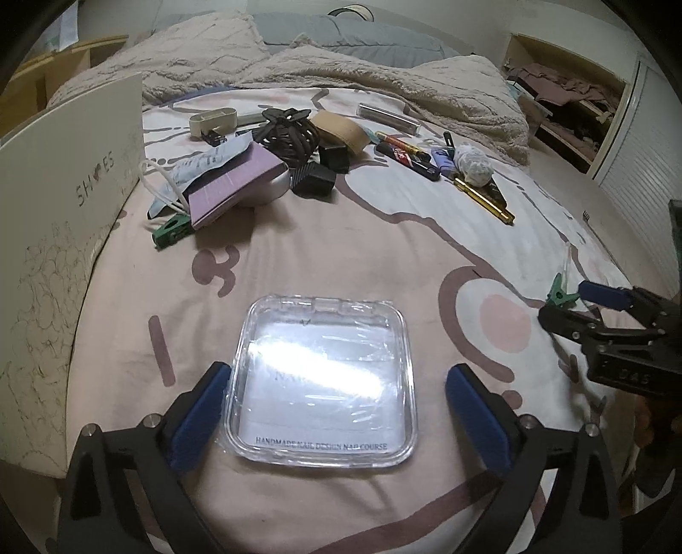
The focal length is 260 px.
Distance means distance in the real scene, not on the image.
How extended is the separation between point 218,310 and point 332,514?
0.11m

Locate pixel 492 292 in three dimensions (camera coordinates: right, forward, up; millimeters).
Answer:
(105, 157, 0)

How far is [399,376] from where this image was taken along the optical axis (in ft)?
0.36

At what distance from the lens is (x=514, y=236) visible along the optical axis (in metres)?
0.21

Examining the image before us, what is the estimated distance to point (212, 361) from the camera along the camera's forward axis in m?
0.10

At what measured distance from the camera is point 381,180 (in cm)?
22.5

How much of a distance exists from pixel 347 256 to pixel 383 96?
1.390 feet

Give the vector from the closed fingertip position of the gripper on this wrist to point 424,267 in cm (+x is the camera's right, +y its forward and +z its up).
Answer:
(5.5, 3.0, 5.1)

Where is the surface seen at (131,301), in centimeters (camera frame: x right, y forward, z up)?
(-11.6, 11.3, -0.5)

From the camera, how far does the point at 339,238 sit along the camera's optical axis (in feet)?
0.54

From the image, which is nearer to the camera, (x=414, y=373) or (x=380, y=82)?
(x=414, y=373)

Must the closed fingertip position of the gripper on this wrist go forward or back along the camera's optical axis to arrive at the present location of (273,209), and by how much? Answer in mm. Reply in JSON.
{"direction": "forward", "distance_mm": 43}

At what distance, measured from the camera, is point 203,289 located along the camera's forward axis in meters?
0.13

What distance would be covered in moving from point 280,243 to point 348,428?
4.34 inches

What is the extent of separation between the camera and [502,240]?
20.2 centimetres

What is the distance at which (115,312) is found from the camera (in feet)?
0.35

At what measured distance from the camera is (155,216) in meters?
0.16

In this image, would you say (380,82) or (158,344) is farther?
(380,82)

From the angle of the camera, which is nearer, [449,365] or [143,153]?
[449,365]

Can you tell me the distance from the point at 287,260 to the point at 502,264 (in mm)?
165

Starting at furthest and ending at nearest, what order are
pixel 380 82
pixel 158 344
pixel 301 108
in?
pixel 380 82 > pixel 301 108 > pixel 158 344

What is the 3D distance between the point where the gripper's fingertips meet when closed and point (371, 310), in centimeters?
3.1

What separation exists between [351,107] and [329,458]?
472 millimetres

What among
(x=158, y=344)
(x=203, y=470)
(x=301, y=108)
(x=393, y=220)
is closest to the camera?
(x=203, y=470)

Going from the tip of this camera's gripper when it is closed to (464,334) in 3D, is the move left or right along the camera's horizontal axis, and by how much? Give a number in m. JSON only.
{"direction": "right", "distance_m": 0.070}

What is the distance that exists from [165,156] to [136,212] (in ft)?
0.37

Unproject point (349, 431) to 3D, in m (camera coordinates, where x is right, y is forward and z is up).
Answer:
(0.004, 0.093, -0.055)
